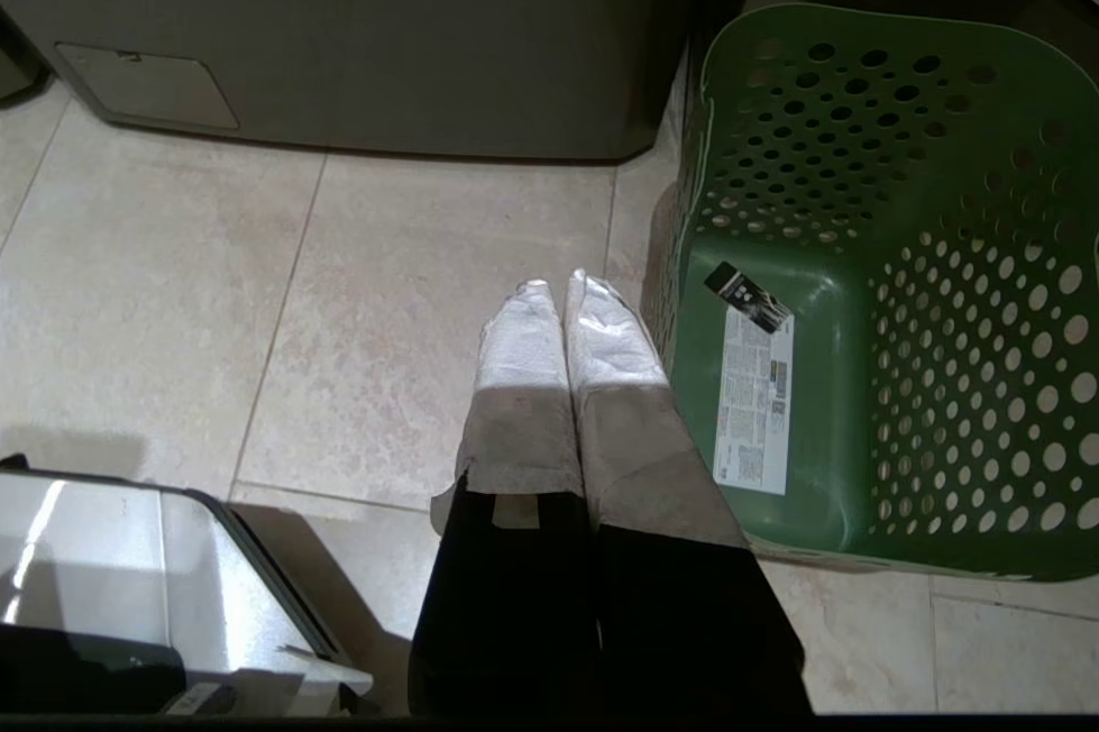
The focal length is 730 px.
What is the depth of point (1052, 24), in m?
0.520
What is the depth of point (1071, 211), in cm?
49.0
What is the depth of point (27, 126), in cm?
87.9
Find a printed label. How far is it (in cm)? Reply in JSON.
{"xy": [753, 385], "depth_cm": 74.3}
